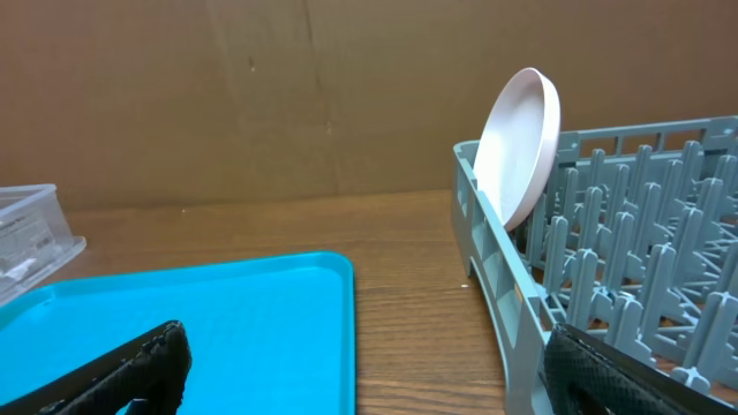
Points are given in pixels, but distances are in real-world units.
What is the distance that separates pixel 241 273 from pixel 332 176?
249 millimetres

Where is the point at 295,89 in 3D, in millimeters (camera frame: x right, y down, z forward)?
(-110, -183, 587)

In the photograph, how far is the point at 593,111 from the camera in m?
0.56

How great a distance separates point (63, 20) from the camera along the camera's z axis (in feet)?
1.90

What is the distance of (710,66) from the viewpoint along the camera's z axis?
51.6 centimetres

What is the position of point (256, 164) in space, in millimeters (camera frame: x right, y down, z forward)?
(-191, -73, 653)

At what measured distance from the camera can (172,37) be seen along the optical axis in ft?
1.87

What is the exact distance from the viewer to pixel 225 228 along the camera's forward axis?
59.7 cm

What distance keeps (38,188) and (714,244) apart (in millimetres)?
873

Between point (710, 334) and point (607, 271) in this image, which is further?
point (607, 271)

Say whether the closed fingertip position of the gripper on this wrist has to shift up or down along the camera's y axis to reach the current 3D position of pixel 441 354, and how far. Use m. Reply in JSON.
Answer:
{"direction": "down", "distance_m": 0.092}

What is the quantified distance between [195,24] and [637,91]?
66.0cm

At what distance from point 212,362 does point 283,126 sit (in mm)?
391

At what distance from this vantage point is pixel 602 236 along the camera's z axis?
382 millimetres

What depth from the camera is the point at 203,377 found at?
323 millimetres

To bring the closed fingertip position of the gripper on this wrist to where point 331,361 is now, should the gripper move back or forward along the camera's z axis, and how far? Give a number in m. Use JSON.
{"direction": "forward", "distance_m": 0.227}

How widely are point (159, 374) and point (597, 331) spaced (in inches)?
12.91

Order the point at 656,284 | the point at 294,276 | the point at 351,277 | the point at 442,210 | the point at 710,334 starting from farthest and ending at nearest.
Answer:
the point at 442,210, the point at 294,276, the point at 351,277, the point at 656,284, the point at 710,334

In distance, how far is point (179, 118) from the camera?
2.073 ft

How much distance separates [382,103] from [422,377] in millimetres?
411

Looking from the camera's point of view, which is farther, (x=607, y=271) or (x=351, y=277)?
(x=351, y=277)

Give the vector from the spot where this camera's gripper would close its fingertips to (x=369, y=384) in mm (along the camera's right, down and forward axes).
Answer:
(3, 109, 204)

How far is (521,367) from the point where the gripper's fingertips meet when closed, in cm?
17.0

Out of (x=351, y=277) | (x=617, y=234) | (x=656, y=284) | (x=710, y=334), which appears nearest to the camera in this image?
(x=710, y=334)

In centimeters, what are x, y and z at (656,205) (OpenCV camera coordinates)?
(29.3, 0.0, 37.3)

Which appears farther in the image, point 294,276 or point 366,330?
point 294,276

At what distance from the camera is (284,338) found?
13.95 inches
